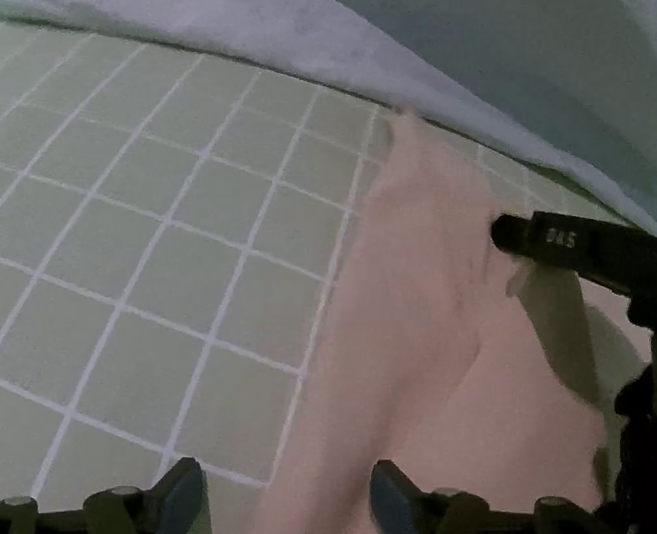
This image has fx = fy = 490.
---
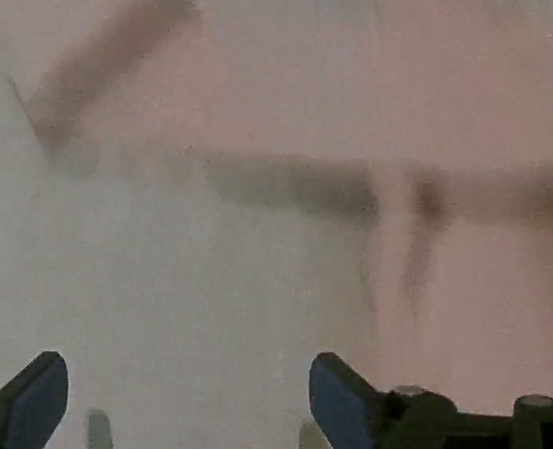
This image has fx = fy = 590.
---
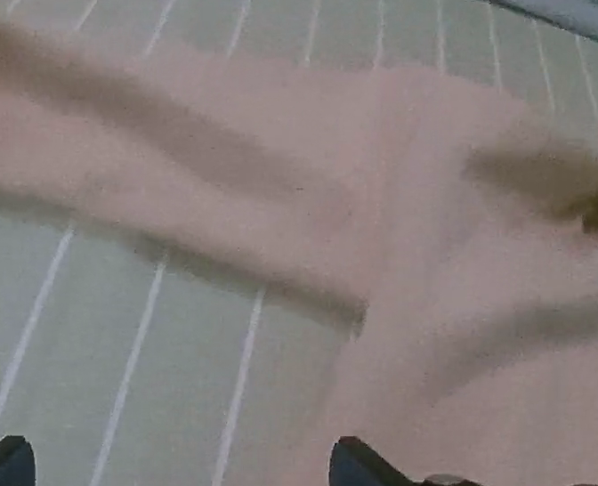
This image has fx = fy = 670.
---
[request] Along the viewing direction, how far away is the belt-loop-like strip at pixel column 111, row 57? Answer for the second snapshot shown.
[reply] Estimated at 242 mm.
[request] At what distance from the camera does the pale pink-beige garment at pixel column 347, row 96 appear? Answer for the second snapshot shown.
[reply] I'd estimate 272 mm.
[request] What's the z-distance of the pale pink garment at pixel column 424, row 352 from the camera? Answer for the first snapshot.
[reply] 193 mm or so.
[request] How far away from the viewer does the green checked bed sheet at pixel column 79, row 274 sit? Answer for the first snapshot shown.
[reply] Depth: 170 mm.
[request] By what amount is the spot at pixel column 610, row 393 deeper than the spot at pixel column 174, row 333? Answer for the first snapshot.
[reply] Estimated 55 mm.
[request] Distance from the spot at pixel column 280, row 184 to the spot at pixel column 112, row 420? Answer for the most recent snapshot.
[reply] About 118 mm, straight-line.
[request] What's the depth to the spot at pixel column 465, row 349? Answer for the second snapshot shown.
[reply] It's roughly 227 mm from the lens.
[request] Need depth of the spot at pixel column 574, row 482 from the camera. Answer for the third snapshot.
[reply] Roughly 229 mm.
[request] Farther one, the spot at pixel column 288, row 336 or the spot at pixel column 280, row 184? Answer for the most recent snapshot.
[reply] The spot at pixel column 280, row 184, by depth.
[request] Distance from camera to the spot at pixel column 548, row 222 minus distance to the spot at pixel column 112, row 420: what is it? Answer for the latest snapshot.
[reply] 101 mm farther.
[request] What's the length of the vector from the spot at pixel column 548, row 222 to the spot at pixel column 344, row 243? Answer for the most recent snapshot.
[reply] Just about 107 mm.
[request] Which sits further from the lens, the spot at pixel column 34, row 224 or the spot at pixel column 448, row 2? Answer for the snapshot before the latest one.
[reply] The spot at pixel column 448, row 2 sits farther back.
